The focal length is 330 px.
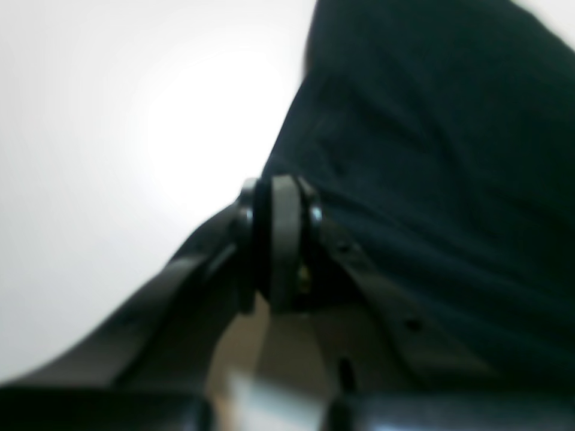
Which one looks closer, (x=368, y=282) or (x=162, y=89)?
(x=368, y=282)

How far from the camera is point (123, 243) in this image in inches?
6.49

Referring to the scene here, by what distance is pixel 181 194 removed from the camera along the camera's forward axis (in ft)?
0.590

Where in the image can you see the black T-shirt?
(468, 180)

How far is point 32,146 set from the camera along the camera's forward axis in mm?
163

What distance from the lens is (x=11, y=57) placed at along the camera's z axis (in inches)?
6.69

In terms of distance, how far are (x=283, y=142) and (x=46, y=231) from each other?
5.43 inches

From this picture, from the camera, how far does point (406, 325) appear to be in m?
0.063

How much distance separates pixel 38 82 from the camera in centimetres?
17.1

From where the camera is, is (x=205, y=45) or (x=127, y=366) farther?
(x=205, y=45)

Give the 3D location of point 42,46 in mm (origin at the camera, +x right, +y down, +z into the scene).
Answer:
(-139, -96, 176)

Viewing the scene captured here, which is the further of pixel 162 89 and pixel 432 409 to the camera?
pixel 162 89

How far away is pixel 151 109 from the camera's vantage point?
0.610ft

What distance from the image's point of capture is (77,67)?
0.179 meters

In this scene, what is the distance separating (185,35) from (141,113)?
0.062 meters

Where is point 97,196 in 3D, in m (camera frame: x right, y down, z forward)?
(-0.100, -0.010, 0.167)

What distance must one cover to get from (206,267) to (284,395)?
0.409 feet

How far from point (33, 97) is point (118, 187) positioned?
0.222ft
